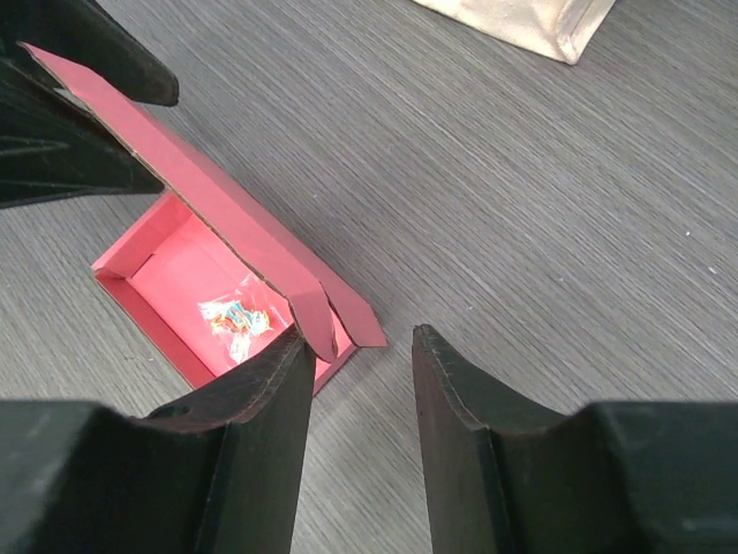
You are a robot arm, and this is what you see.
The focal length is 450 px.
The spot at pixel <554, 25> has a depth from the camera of 25.1 cm.
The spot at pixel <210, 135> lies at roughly 27.5 cm from the camera.
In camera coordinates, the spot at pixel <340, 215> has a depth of 25.3 cm.
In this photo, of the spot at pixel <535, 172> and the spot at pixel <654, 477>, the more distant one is the spot at pixel <535, 172>.
